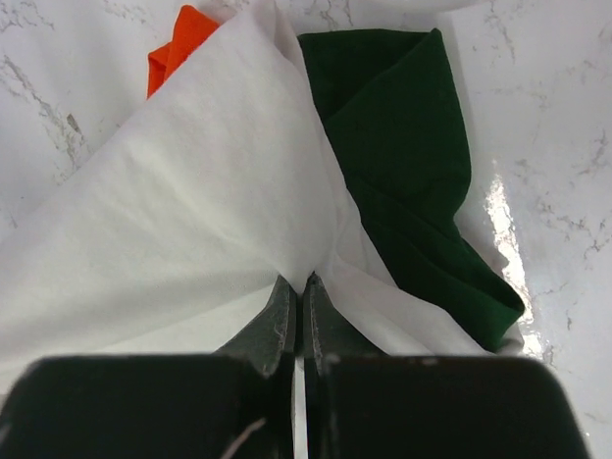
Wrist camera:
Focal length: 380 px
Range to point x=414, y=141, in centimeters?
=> Point x=414, y=141 sits about 18.9 centimeters away.
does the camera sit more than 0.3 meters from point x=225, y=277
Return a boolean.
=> False
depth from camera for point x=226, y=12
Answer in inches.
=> 8.3 inches or so.
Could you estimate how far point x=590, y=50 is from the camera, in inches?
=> Point x=590, y=50 sits about 6.2 inches away.
